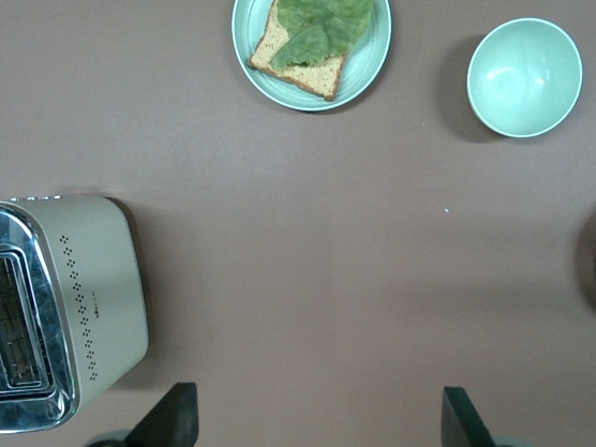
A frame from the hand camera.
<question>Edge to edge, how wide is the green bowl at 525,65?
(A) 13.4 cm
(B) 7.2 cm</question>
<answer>(A) 13.4 cm</answer>
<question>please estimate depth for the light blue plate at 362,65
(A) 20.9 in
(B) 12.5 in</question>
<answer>(A) 20.9 in</answer>
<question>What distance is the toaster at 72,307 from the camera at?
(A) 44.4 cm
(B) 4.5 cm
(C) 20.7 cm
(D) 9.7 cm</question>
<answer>(A) 44.4 cm</answer>
